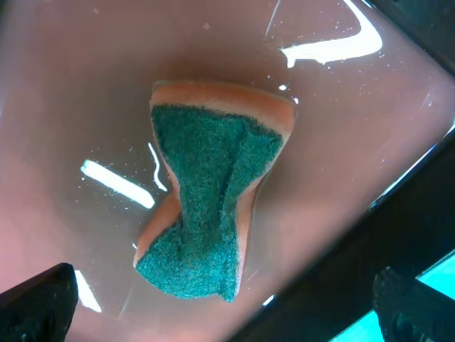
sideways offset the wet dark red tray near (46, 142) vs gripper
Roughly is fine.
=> 0.08 m left
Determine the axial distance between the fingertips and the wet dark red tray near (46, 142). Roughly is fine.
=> 0.05 m
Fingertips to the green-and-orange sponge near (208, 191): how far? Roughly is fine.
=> 0.03 m
